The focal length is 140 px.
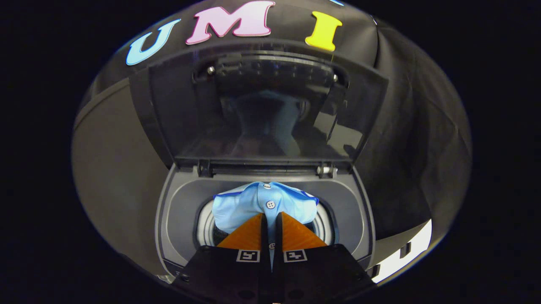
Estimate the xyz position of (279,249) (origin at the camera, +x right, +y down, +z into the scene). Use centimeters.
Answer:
(0.4, 7.1, 7.3)

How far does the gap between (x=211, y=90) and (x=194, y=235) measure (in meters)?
0.299

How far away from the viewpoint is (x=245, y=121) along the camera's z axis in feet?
0.659

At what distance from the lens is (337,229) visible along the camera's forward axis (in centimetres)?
23.4

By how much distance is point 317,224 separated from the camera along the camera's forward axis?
269mm

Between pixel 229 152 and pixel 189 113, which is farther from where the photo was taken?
pixel 229 152

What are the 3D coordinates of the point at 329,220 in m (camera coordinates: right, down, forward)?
(0.125, 0.164, 0.267)

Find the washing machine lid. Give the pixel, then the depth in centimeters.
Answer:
(262,105), 18.6 centimeters

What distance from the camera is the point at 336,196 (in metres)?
0.258

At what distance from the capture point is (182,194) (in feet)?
0.675

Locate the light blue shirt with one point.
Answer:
(264,205)

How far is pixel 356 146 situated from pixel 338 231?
8.23 inches

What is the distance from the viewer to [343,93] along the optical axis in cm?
17.0

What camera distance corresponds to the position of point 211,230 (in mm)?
229

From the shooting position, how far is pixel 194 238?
0.195 m

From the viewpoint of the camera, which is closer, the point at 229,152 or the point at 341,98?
the point at 341,98

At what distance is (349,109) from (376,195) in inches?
30.18

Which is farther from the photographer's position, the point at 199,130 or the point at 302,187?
the point at 302,187

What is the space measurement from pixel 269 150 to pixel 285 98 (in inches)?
4.17
